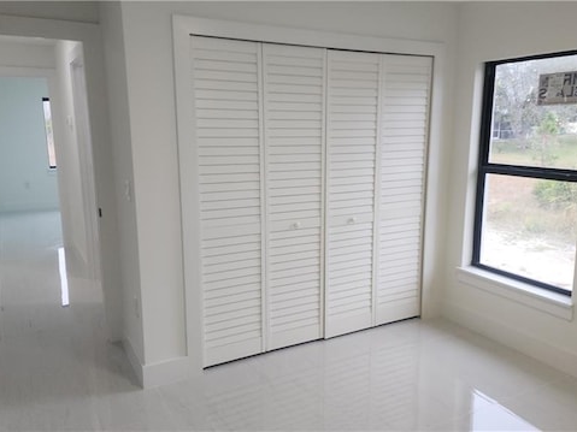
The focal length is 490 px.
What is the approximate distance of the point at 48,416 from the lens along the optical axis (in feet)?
8.27

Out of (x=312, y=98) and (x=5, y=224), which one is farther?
(x=5, y=224)

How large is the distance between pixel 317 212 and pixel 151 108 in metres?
1.17

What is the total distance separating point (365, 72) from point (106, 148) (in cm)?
168

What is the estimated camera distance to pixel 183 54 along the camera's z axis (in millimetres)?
2569

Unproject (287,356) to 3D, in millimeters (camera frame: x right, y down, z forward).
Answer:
(-5, 882, 3089)

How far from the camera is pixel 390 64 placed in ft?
10.4

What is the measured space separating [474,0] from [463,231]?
1.55 m

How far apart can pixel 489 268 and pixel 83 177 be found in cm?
341

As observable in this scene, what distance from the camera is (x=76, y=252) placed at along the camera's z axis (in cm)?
572

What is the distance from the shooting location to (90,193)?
4.22 meters

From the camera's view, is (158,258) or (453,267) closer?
(158,258)

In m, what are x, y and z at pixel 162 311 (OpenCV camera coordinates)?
(-0.69, 0.52, 2.76)

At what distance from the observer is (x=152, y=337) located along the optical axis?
276 cm

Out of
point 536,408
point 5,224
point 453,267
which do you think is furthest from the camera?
point 5,224

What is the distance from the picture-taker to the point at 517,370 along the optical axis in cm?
284

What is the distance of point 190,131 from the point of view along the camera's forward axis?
2638 mm

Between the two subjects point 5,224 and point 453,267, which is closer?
point 453,267

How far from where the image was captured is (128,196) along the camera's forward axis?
9.08ft

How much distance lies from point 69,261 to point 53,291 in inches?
40.8

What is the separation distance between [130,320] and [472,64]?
9.06 feet

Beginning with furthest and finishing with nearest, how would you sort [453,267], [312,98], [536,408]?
[453,267] → [312,98] → [536,408]

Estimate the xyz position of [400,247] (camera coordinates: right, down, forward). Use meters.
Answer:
(0.81, 0.22, 3.49)
